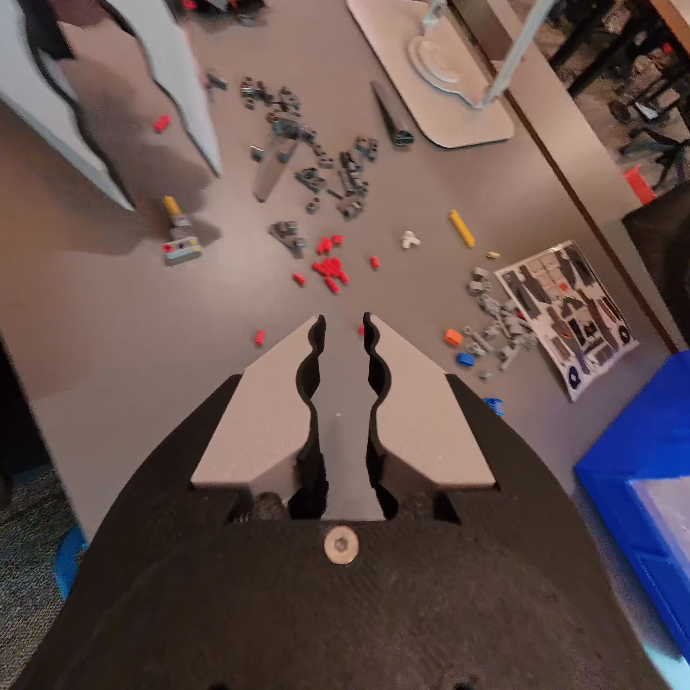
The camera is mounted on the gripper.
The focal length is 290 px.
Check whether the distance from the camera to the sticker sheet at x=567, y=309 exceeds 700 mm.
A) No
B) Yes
A)
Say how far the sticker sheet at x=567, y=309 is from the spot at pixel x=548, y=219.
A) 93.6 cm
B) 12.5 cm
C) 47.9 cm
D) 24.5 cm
B)
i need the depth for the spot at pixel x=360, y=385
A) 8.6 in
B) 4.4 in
A)
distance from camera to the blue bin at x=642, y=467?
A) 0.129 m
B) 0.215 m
B)
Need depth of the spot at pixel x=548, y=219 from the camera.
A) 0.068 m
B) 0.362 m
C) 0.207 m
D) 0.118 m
B)
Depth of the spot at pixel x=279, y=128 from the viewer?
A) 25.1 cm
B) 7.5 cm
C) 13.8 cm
A)
